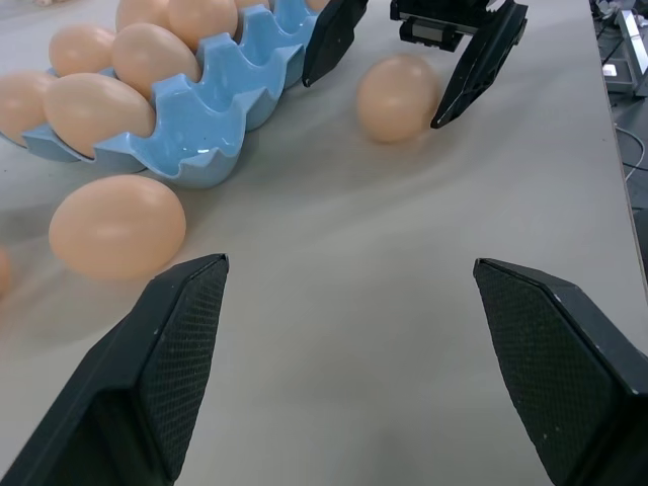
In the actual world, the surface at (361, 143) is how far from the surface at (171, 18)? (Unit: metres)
Approx. 0.133 m.

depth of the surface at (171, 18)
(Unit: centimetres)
Approx. 22.7 cm.

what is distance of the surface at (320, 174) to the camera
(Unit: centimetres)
Approx. 19.8 cm.

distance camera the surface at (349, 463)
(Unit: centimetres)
Approx. 10.8 cm.

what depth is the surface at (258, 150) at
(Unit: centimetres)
Approx. 21.7 cm.

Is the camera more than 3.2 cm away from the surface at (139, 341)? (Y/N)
Y.

